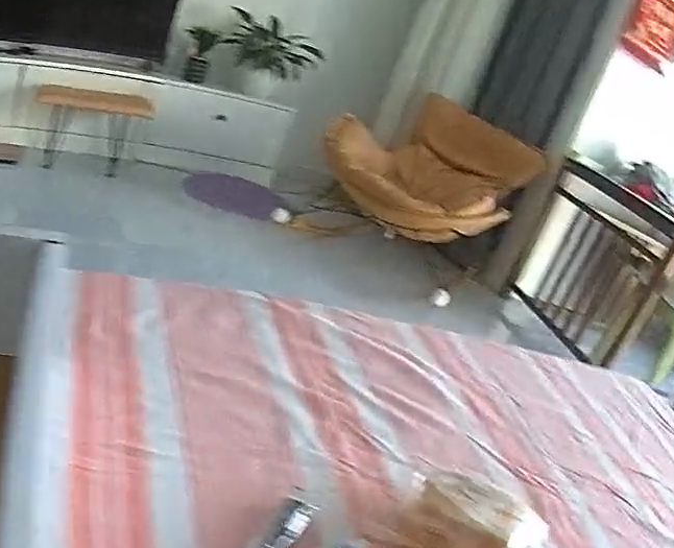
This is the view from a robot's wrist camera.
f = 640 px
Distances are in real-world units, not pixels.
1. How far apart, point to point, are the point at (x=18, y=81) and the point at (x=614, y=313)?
around 2.55 metres
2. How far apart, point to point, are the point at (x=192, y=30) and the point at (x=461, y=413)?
around 2.60 metres
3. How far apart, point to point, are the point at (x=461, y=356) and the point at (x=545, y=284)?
around 2.08 metres
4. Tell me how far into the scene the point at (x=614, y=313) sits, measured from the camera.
around 2.29 metres
